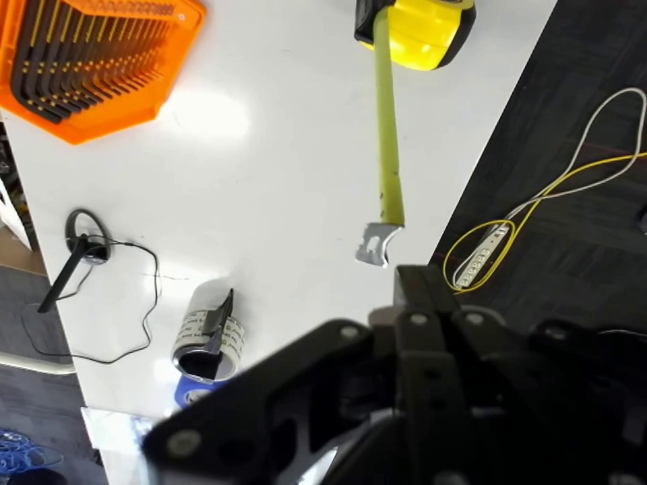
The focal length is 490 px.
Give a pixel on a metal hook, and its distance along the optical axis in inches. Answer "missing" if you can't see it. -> x=376, y=244, 7.2 inches
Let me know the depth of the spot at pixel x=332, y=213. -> Around 20.8 inches.
